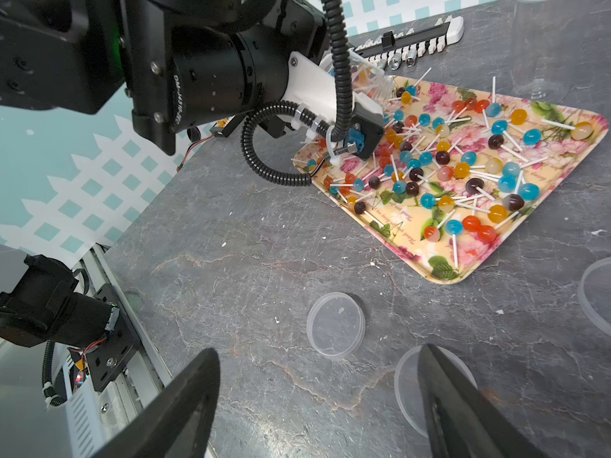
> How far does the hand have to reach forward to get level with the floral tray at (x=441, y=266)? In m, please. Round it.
0.13 m in the pointing direction.
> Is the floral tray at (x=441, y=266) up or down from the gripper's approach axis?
The gripper should go down.
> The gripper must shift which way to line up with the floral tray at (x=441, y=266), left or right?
The floral tray at (x=441, y=266)? right.
